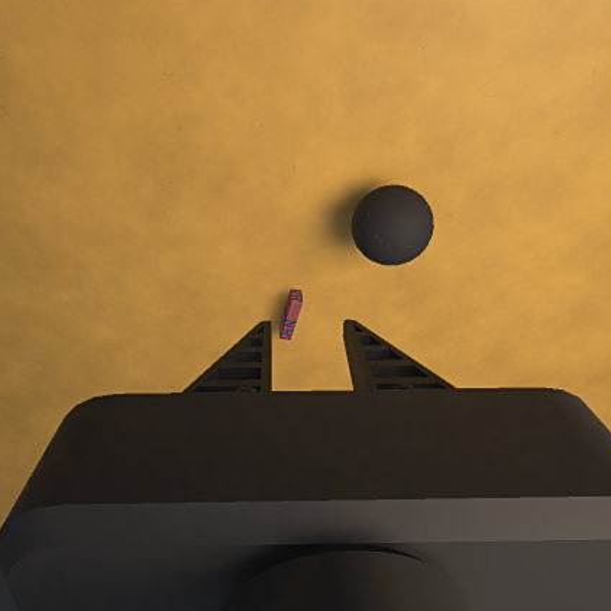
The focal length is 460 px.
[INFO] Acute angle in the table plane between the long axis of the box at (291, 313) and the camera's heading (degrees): 19
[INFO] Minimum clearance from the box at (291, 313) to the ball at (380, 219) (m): 0.083
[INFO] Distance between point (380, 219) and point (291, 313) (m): 0.144
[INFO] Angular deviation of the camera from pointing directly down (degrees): 40
